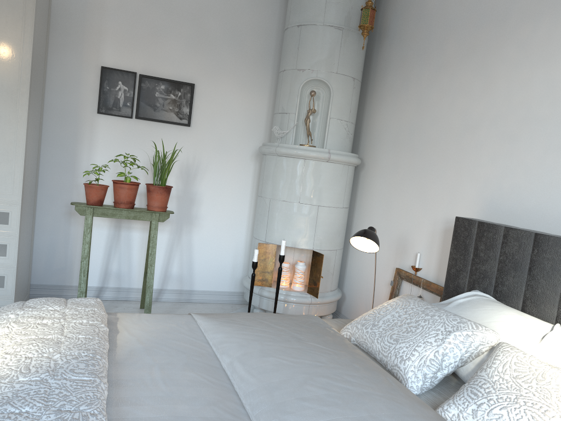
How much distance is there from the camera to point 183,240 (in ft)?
12.9

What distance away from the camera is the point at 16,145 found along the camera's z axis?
9.18 feet

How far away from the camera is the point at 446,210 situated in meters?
2.80

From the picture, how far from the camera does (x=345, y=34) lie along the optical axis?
3.36 m

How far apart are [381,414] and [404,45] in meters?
2.82

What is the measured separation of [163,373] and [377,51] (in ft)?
10.1

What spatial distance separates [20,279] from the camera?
3100mm

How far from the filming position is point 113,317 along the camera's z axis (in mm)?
1835

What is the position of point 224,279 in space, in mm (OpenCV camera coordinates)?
(-468, 508, 4090)

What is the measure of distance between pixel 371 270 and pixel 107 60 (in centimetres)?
247

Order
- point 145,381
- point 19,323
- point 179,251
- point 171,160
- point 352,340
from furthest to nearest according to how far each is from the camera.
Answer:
point 179,251 → point 171,160 → point 352,340 → point 19,323 → point 145,381

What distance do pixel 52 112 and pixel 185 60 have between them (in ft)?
3.45

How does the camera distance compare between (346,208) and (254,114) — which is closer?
(346,208)

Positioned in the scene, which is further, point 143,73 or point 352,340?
point 143,73

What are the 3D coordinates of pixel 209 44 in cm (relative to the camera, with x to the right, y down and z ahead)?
(-56, -136, 378)

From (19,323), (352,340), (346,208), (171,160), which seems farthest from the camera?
(346,208)

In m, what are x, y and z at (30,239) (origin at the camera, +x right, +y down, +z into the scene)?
(-1.73, 0.14, 3.38)

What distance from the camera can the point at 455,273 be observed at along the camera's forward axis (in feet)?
7.98

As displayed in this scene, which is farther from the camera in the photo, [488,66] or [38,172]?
[38,172]

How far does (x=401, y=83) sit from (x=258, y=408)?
8.92 feet

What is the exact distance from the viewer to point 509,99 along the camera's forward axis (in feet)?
7.93

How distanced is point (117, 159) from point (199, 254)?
110cm

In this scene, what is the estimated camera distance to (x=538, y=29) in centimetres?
228
